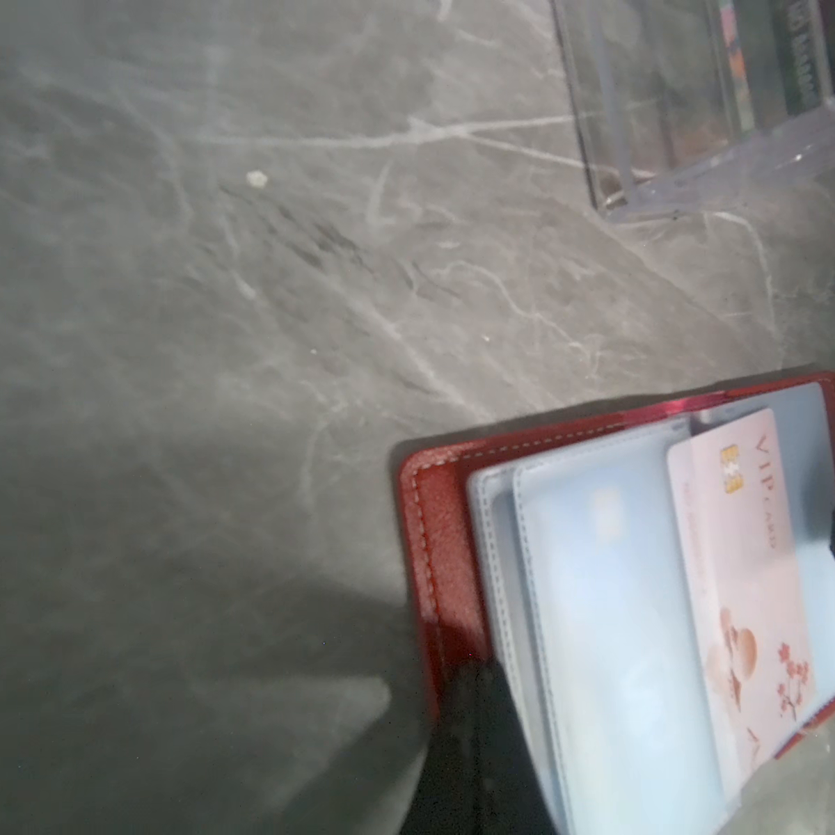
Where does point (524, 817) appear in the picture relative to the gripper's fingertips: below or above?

Below

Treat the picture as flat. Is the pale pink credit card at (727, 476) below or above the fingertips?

Above

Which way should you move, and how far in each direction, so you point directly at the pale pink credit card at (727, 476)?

Right by 2.7 in, then up by 0.6 in

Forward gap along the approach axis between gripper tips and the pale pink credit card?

1.9 in

